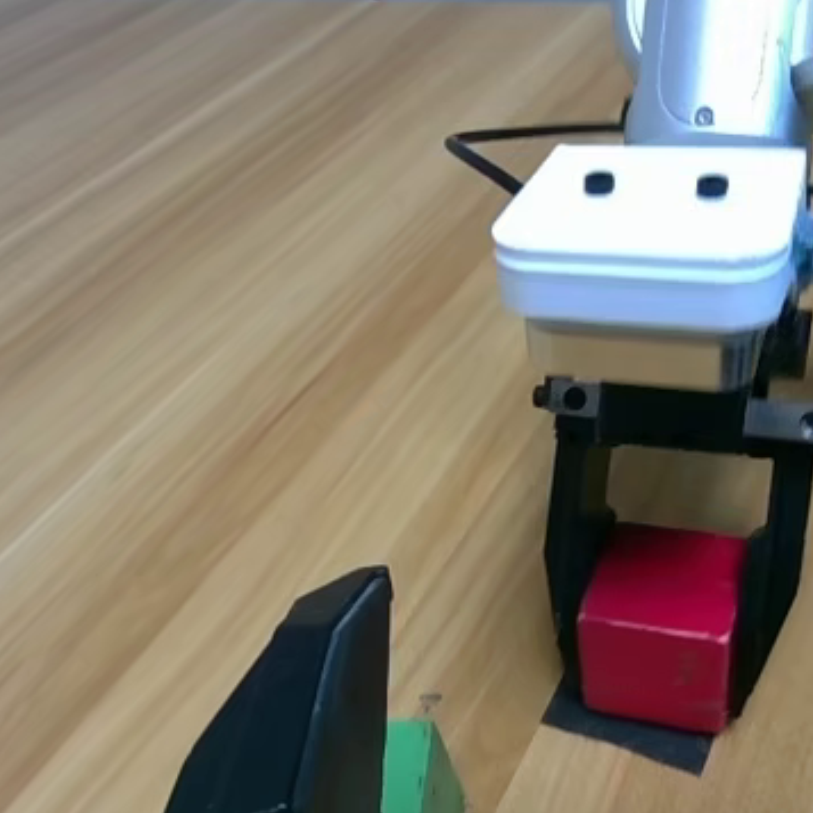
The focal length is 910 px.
What's the distance to the red block from the camera position?
1: 0.58m
2: 0.37m
3: 0.24m
3

What width must the gripper clear to close on the red block?
1: 0.04m
2: 0.02m
1

